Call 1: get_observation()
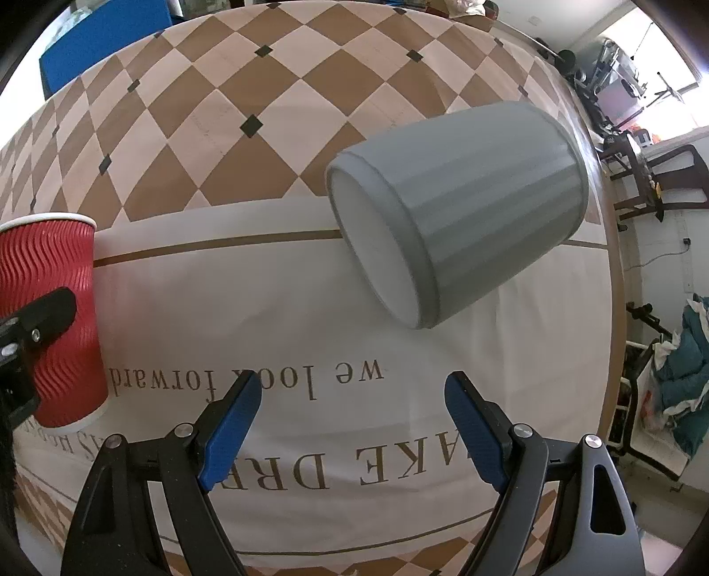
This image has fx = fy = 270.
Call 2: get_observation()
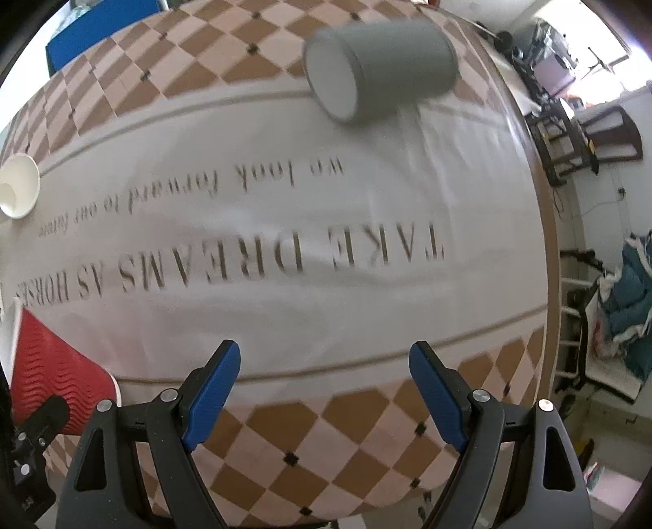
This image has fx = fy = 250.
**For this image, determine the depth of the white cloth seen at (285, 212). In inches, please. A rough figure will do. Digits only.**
7

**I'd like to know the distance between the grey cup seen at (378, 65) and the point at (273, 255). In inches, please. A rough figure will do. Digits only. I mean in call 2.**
6

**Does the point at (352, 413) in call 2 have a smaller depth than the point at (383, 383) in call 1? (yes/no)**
No

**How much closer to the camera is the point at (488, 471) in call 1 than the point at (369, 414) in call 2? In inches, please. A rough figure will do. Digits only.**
5

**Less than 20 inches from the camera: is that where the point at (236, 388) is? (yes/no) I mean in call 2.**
Yes

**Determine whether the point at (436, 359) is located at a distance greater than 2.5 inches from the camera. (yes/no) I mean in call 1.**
Yes

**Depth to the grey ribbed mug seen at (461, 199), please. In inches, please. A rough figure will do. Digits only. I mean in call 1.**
3

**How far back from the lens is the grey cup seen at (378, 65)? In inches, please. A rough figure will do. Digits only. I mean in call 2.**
5

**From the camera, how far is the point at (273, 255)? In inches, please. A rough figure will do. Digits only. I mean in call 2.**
7

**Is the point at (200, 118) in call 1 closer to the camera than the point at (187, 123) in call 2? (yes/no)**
Yes

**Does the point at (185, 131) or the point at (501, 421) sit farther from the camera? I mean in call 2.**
point at (185, 131)

